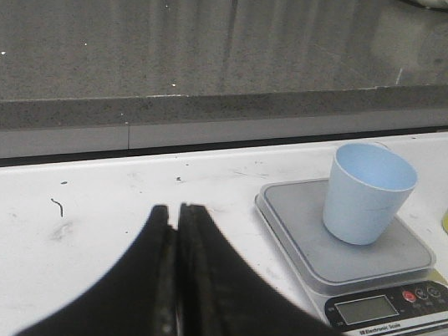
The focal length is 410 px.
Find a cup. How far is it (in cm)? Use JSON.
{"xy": [356, 213], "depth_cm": 39.0}
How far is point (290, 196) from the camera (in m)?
0.48
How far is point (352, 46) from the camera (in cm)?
77.6
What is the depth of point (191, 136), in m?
0.60
